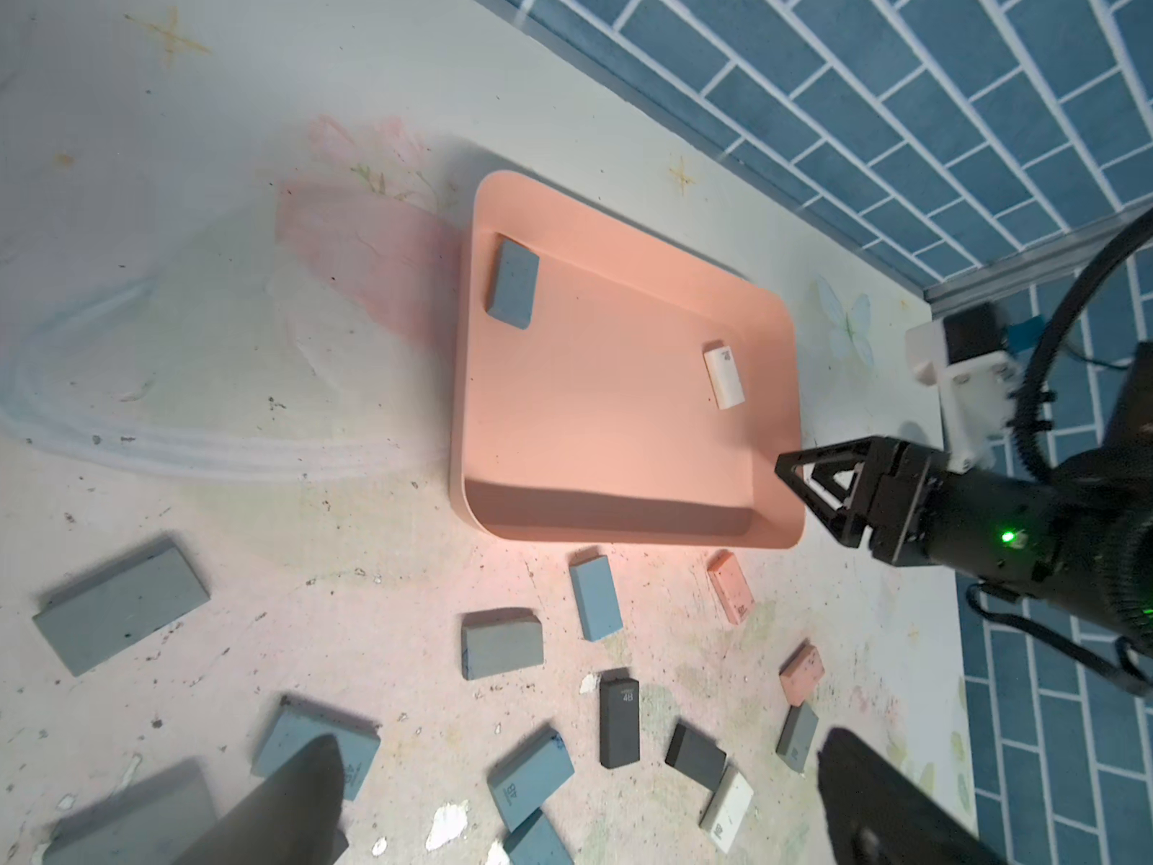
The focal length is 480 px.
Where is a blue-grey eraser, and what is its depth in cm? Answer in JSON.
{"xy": [513, 283], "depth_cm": 29.1}
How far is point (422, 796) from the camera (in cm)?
23.8
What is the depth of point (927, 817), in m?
0.069
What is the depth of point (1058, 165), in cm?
47.6
